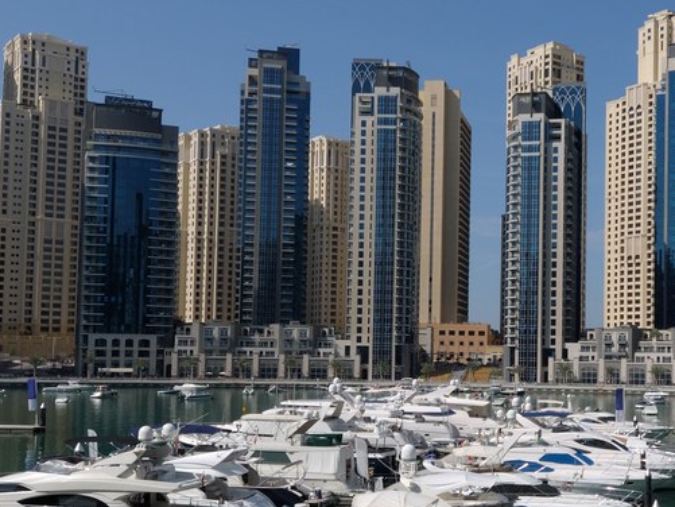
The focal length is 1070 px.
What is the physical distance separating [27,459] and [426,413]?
23.6 m

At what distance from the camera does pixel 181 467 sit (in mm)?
34980

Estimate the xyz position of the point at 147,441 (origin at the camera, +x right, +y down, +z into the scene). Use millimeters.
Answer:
(-7356, 7549, 43630)

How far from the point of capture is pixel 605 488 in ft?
134

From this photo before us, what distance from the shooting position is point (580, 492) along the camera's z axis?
37.8 metres

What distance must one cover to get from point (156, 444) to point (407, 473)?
8.80m

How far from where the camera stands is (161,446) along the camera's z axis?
37.0 m

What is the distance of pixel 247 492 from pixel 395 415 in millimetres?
31511

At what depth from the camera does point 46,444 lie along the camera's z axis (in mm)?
70408

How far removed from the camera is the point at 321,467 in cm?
4147

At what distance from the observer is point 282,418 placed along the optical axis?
212 feet

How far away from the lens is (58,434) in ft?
256

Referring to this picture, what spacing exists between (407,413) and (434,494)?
35470 millimetres

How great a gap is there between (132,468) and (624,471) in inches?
806

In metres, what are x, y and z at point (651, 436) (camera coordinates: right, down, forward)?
(20.04, 11.69, 65.57)

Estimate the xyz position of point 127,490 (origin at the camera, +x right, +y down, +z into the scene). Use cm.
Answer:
(-564, 655, 3015)

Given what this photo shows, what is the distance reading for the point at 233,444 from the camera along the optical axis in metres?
54.3
